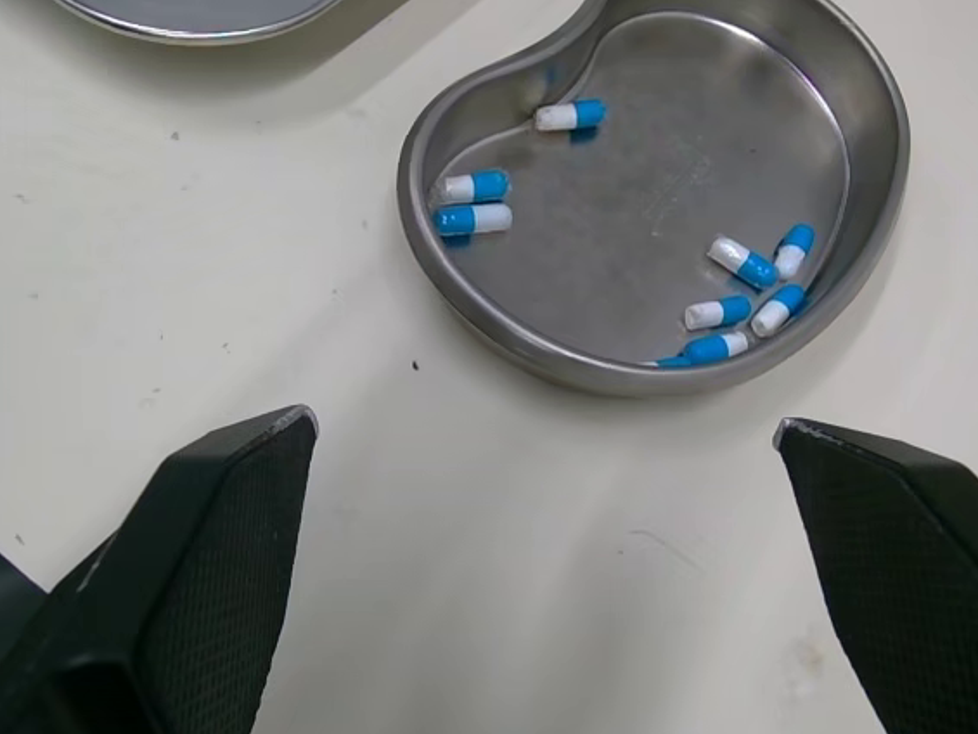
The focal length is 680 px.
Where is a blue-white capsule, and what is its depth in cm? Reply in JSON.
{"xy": [727, 253], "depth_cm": 19.0}
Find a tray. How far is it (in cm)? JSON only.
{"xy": [753, 123], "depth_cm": 21.7}
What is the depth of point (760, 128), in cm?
21.7
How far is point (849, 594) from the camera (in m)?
0.08
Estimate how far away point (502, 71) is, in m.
0.18
